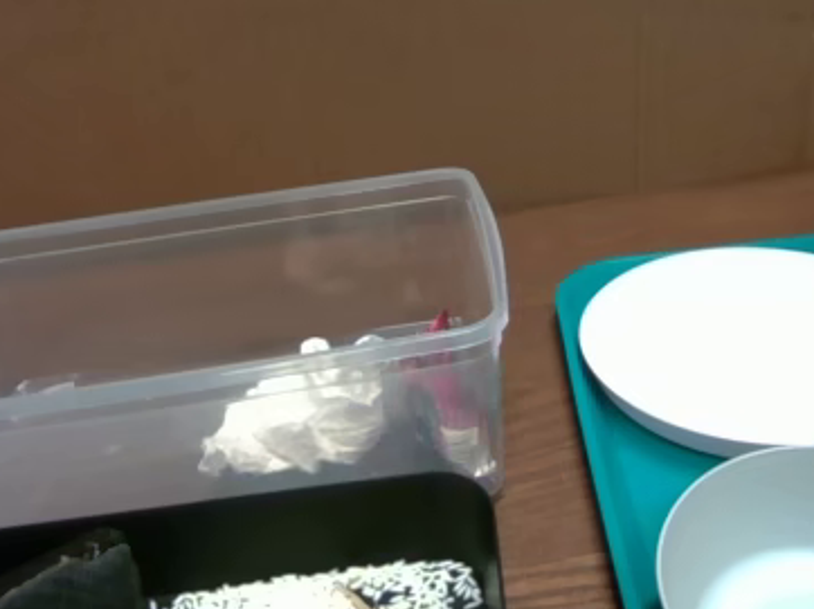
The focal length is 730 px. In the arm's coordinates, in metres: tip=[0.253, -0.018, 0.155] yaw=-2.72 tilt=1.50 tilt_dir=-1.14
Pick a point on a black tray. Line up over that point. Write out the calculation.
Black tray: pixel (311, 531)
Going straight down, the gripper lands: below the picture
Offset right in the picture ≈ -0.083 m
Offset up in the picture ≈ 0.142 m
Picture right, in the arm's axes = (cos(yaw), sin(yaw)) = (cos(-2.72), sin(-2.72)) = (-0.912, -0.409)
Picture up, in the arm's axes = (-sin(yaw), cos(yaw)) = (0.409, -0.912)
Move = offset right * picture right + offset up * picture up = -0.083 * (-0.912, -0.409) + 0.142 * (0.409, -0.912) = (0.134, -0.096) m
Target = tip + move = (0.253, -0.018) + (0.134, -0.096) = (0.387, -0.114) m
Distance to move = sqrt(0.134^2 + (-0.096)^2) = 0.165 m
Lined up before moving (within 0.02 m)? 0.165 >= 0.02, so no
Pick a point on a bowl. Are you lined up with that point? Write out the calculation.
Bowl: pixel (774, 513)
Going straight down, the gripper lands: below the picture
Offset right in the picture ≈ 0.094 m
Offset up in the picture ≈ 0.132 m
Picture right, in the arm's axes = (cos(yaw), sin(yaw)) = (cos(-2.72), sin(-2.72)) = (-0.912, -0.409)
Picture up, in the arm's axes = (-sin(yaw), cos(yaw)) = (0.409, -0.912)
Move = offset right * picture right + offset up * picture up = 0.094 * (-0.912, -0.409) + 0.132 * (0.409, -0.912) = (-0.032, -0.159) m
Target = tip + move = (0.253, -0.018) + (-0.032, -0.159) = (0.221, -0.177) m
Distance to move = sqrt((-0.032)^2 + (-0.159)^2) = 0.162 m
Lined up (within 0.02 m)? 0.162 >= 0.02, so no
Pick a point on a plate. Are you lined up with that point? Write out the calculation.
Plate: pixel (761, 347)
Going straight down, the gripper lands: below the picture
Offset right in the picture ≈ 0.134 m
Offset up in the picture ≈ 0.270 m
Picture right, in the arm's axes = (cos(yaw), sin(yaw)) = (cos(-2.72), sin(-2.72)) = (-0.912, -0.409)
Picture up, in the arm's axes = (-sin(yaw), cos(yaw)) = (0.409, -0.912)
Move = offset right * picture right + offset up * picture up = 0.134 * (-0.912, -0.409) + 0.270 * (0.409, -0.912) = (-0.012, -0.301) m
Target = tip + move = (0.253, -0.018) + (-0.012, -0.301) = (0.241, -0.319) m
Distance to move = sqrt((-0.012)^2 + (-0.301)^2) = 0.301 m
Lined up (within 0.02 m)? 0.301 >= 0.02, so no
